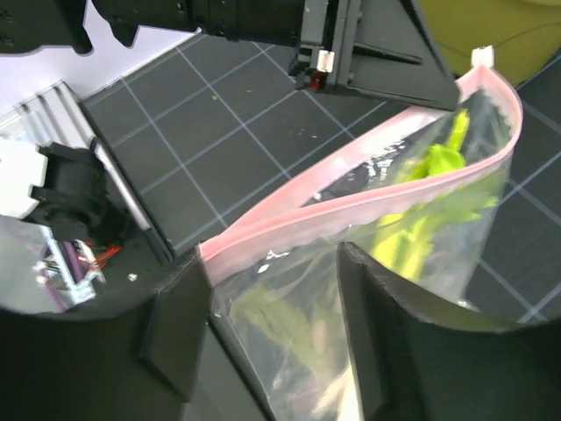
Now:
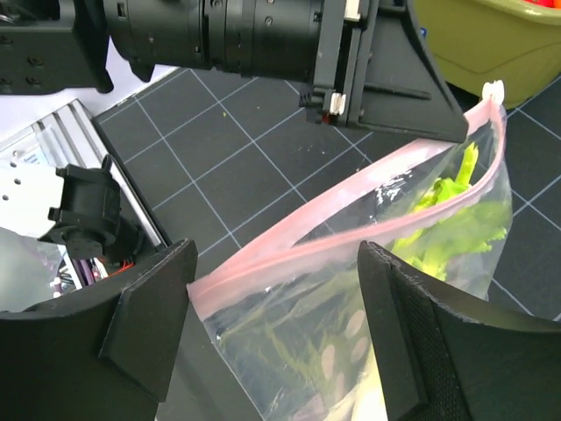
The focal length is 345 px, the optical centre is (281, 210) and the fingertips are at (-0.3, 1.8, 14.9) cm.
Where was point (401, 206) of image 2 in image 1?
[393, 176]
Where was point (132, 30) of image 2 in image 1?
out of view
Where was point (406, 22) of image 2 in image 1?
out of view
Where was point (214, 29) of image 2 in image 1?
out of view
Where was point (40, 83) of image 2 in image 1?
[13, 40]
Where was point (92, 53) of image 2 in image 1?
[67, 7]
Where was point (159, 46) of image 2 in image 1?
[140, 3]
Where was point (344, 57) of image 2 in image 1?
[331, 18]
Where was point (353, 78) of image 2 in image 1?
[342, 37]
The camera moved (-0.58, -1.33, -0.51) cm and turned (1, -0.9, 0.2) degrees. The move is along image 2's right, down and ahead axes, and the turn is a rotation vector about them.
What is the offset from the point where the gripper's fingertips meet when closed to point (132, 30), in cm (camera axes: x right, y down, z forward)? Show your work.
In image 1: out of view, so can't triangulate
Depth by eye ≈ 16.8 cm
Right of the camera ≈ -7.4 cm
Down from the camera ≈ -8.9 cm
From the fingertips = (right, down, depth) - fingertips = (-7.4, -8.9, 16.8) - (-0.3, 1.8, 14.9) = (-7.1, -10.7, 1.9) cm
Between the fingers? no
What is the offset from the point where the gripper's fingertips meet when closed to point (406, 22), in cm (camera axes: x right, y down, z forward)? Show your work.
In image 1: out of view, so can't triangulate
Depth by eye ≈ 17.8 cm
Right of the camera = (x - centre x) · depth / focal length = (406 - 281) · 17.8 / 345 = 6.4 cm
Down from the camera = (y - centre y) · depth / focal length = (22 - 210) · 17.8 / 345 = -9.7 cm
From the fingertips = (right, down, depth) - fingertips = (6.4, -9.7, 17.8) - (-0.3, 1.8, 14.9) = (6.7, -11.5, 2.9) cm
Between the fingers? no
